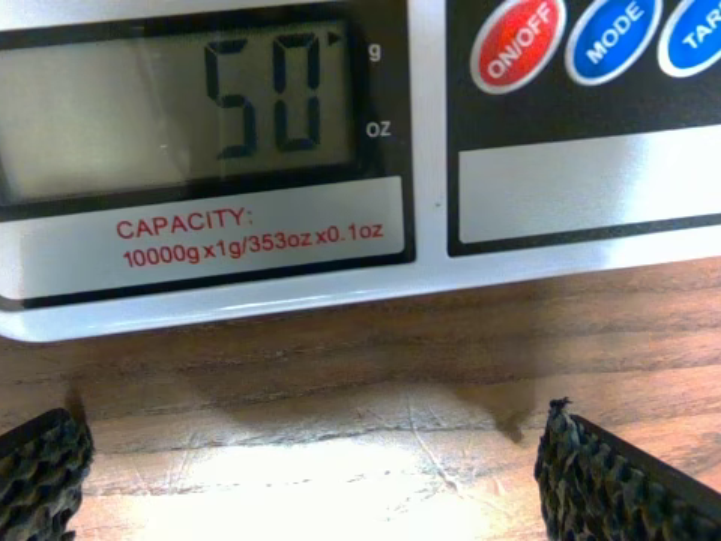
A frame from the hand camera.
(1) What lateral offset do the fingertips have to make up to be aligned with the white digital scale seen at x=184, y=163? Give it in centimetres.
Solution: left: 1.8
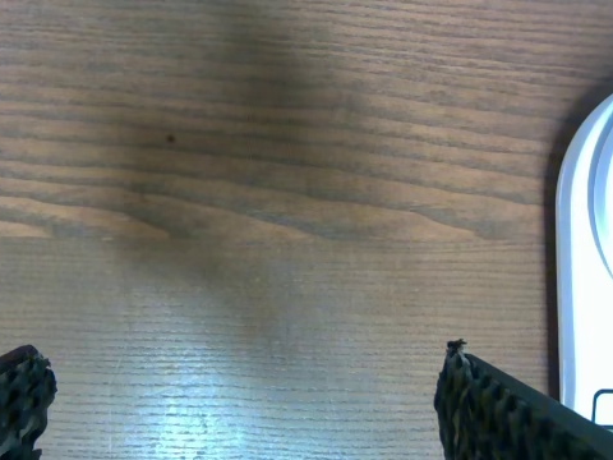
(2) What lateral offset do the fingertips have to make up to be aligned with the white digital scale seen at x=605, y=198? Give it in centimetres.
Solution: right: 16.8
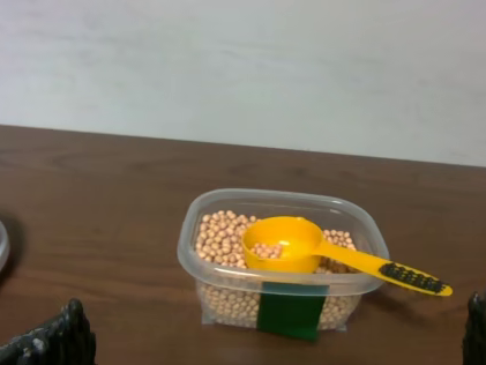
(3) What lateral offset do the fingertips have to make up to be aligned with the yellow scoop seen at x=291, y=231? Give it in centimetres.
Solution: right: 1.6
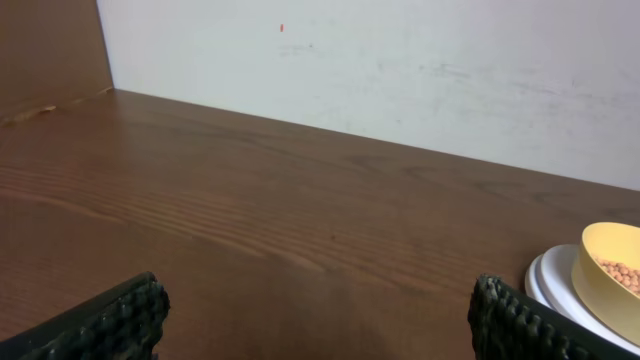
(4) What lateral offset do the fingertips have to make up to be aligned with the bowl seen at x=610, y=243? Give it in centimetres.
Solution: right: 27.6
